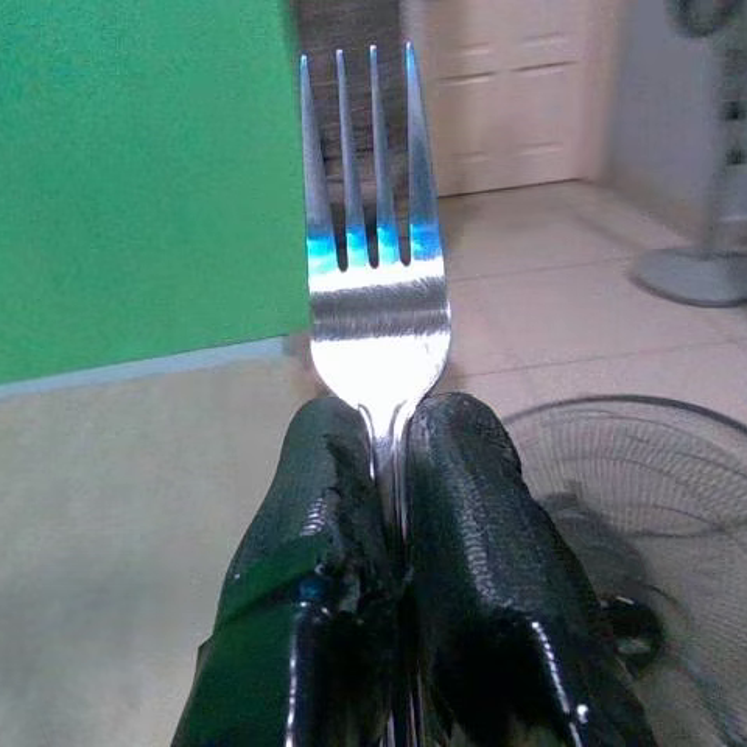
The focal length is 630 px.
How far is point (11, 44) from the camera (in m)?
0.34
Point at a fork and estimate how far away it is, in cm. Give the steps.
Position in the image: (378, 312)
Edge pixels: (312, 311), (449, 306)
Size in the image = √((449 - 312)² + (311 - 306)²) = 137 px
True size ≈ 2.4 cm
Depth = focal length × true size / size in the image = 630 × 2.4 / 137 = 11.0 cm
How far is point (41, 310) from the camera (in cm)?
42.7
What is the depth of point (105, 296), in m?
0.42
